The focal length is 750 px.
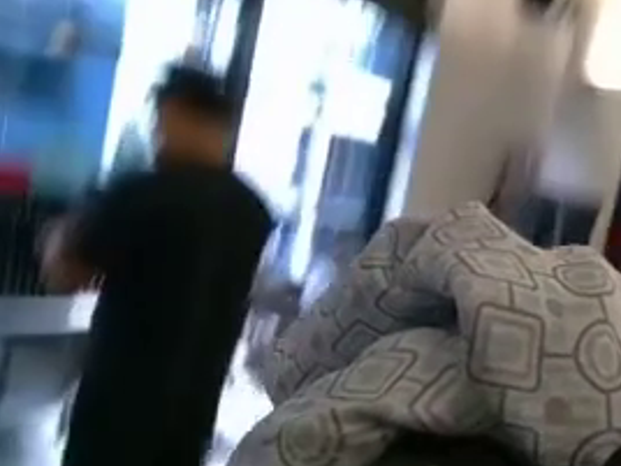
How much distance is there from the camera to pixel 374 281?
0.294 ft

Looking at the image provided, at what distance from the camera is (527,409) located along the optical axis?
0.069m

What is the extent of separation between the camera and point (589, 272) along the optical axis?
3.01 inches

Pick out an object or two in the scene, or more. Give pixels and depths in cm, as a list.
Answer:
- white patterned shirt (529, 360): 7.1 cm

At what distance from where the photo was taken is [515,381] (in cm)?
7.0
